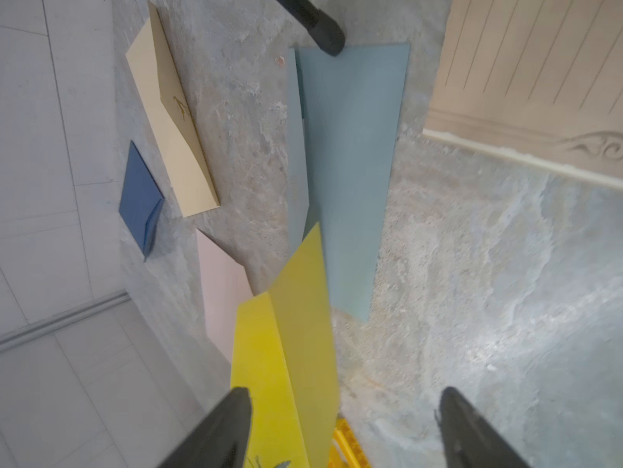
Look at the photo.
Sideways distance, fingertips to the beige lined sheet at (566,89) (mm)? 119 millimetres to the right
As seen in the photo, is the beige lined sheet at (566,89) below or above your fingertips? above
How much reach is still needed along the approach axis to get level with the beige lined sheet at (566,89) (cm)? 9.9 centimetres
